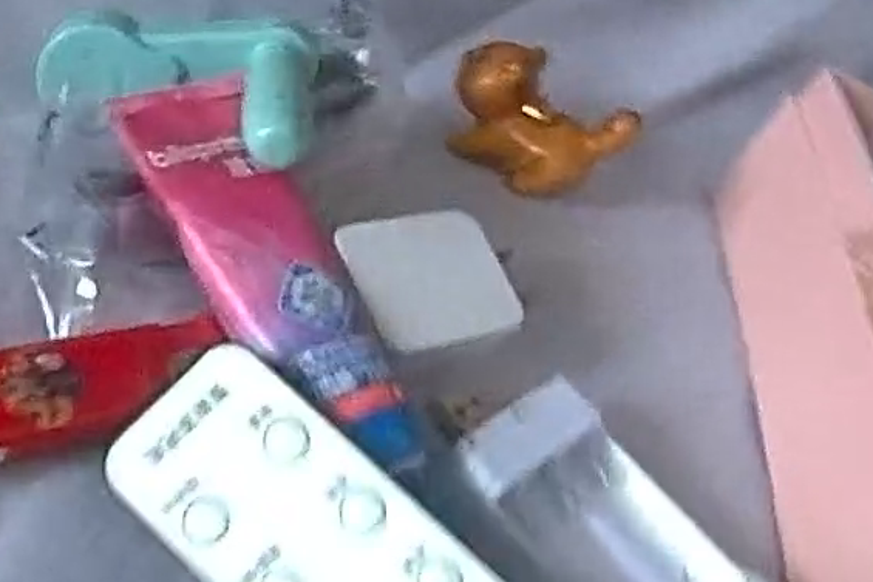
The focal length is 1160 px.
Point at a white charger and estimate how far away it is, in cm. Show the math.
Pixel: (428, 286)
Endpoints: (399, 216), (464, 344)
Size in the image = sqrt((464 - 399)^2 + (344 - 216)^2) = 144 px
True size: about 3.5 cm
Depth = focal length * true size / size in the image = 1160 * 3.5 / 144 = 28.2 cm
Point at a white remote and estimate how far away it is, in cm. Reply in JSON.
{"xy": [314, 553], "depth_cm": 21.5}
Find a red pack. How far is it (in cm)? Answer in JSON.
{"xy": [13, 399], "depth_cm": 21.4}
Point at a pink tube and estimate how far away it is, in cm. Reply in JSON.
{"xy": [260, 275], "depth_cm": 24.2}
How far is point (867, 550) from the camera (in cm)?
25.8
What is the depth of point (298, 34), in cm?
27.3
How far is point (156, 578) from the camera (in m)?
0.213
